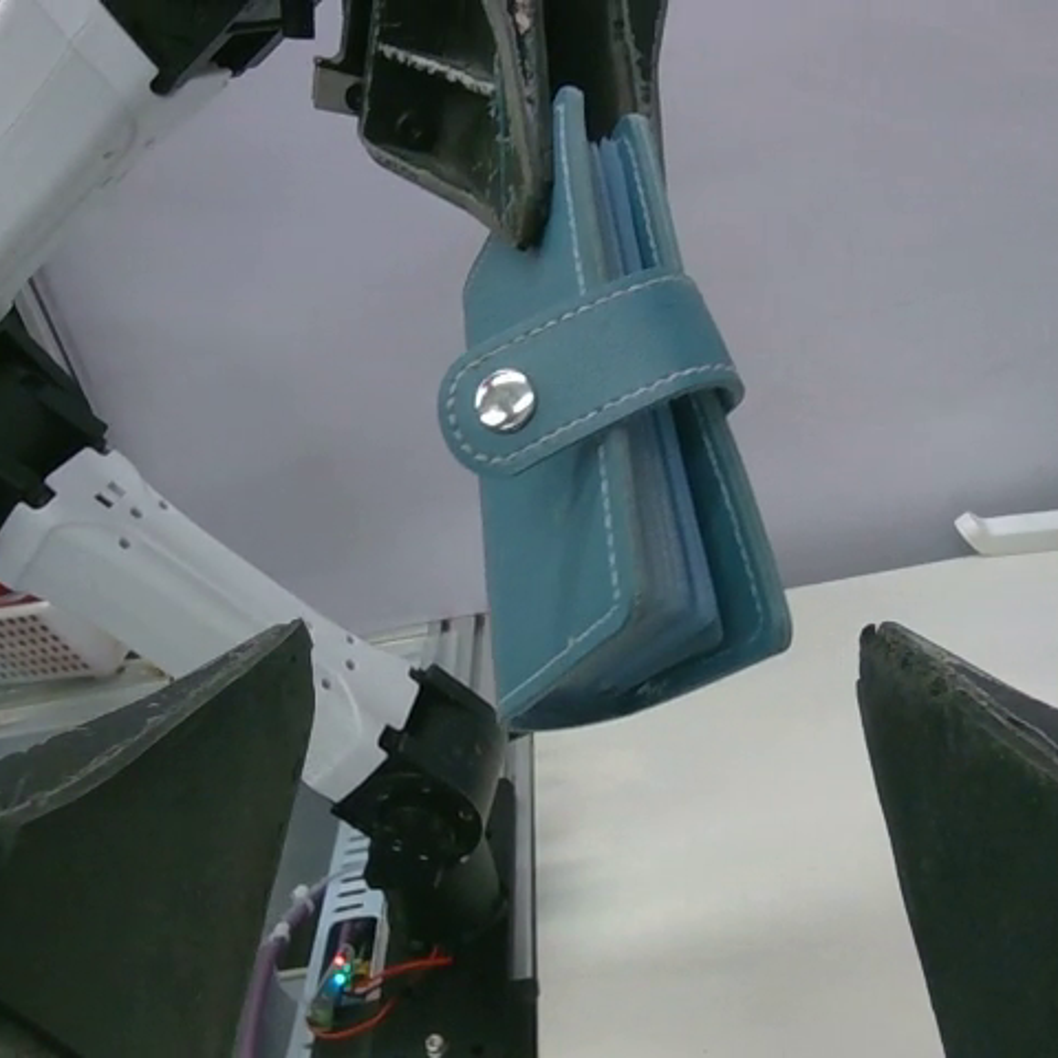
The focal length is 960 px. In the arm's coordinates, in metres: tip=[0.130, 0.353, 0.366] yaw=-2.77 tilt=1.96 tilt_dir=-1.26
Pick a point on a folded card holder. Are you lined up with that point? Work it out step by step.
Folded card holder: at (611, 505)
Going straight down, the gripper lands at: (582, 639)
Offset right in the image ≈ 0.008 m
Offset up in the image ≈ 0.002 m
Image right, in the arm's axes = (cos(yaw), sin(yaw)) = (cos(-2.77), sin(-2.77)) = (-0.932, -0.363)
Image up, in the arm's axes = (-sin(yaw), cos(yaw)) = (0.363, -0.932)
Move = offset right × image right + offset up × image up = 0.008 × (-0.932, -0.363) + 0.002 × (0.363, -0.932) = (-0.007, -0.005) m
Goal = tip + move = (0.130, 0.353) + (-0.007, -0.005) = (0.123, 0.348) m
Length of the move = √((-0.007)² + (-0.005)²) = 0.009 m
Lined up (within 0.02 m)? 0.009 < 0.02, so yes
